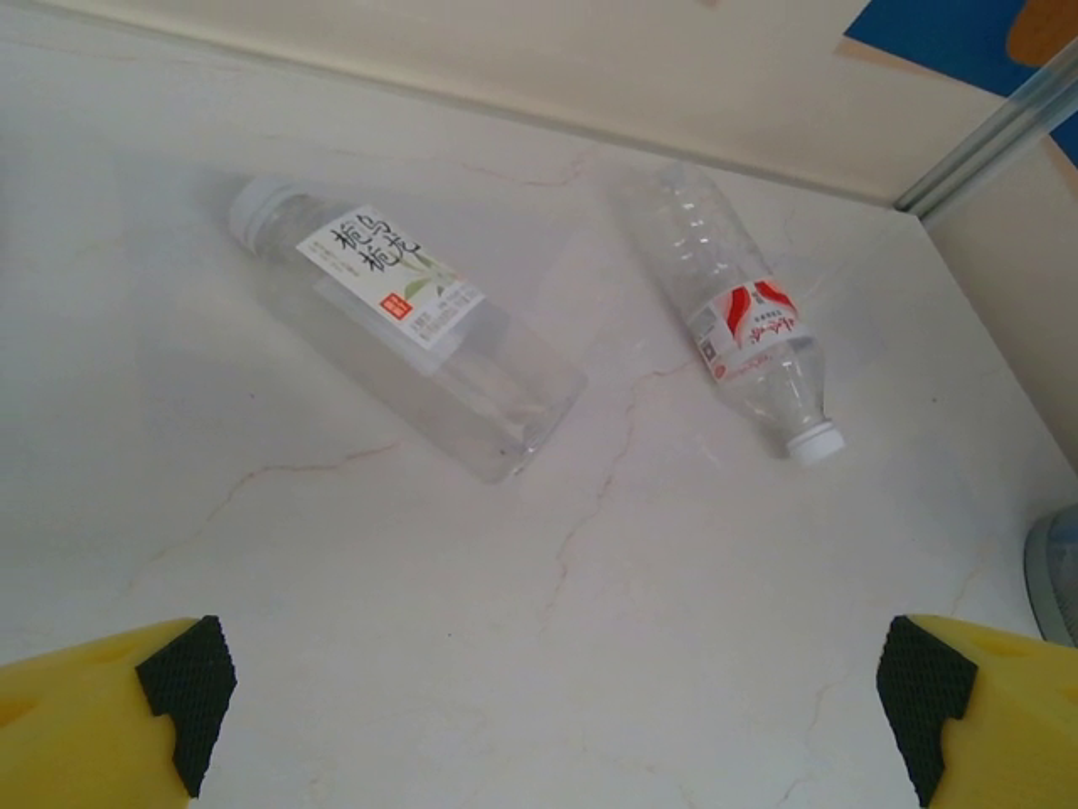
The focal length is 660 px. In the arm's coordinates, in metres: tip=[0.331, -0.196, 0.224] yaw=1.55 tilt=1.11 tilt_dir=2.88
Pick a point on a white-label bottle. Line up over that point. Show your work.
White-label bottle: pixel (405, 321)
Going straight down, the gripper lands at: (316, 781)
Error right in the image ≈ -0.001 m
Error up in the image ≈ 0.184 m
Image right, in the arm's axes = (cos(yaw), sin(yaw)) = (cos(1.55), sin(1.55)) = (0.021, 1.000)
Image up, in the arm's axes = (-sin(yaw), cos(yaw)) = (-1.000, 0.021)
Move = error right × image right + error up × image up = -0.001 × (0.021, 1.000) + 0.184 × (-1.000, 0.021) = (-0.184, 0.003) m
Goal = tip + move = (0.331, -0.196) + (-0.184, 0.003) = (0.147, -0.193) m
Length of the move = √((-0.184)² + 0.003²) = 0.184 m
Lined up before moving (within 0.02 m)? 0.184 ≥ 0.02, so no
